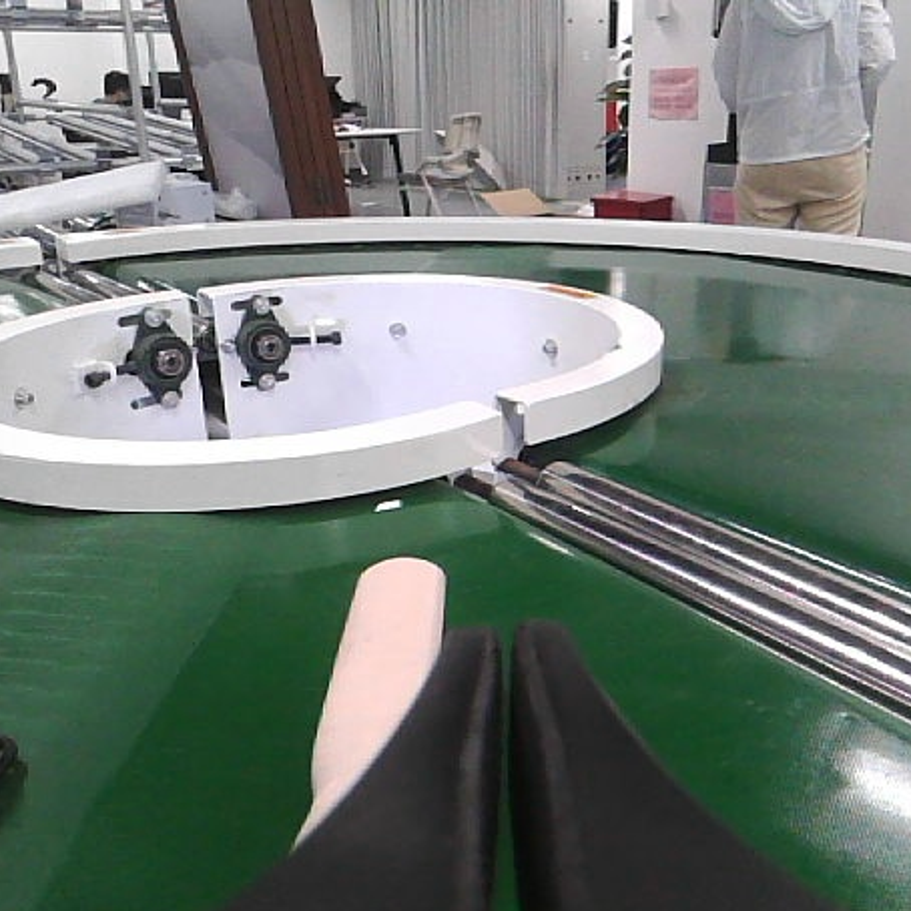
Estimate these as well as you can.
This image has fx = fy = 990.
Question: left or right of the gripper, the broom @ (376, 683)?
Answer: Easy: left.

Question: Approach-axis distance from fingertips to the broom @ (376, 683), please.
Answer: Approx. 18.9 cm.

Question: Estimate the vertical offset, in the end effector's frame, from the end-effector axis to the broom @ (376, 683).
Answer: The gripper should go 12.7 cm down.

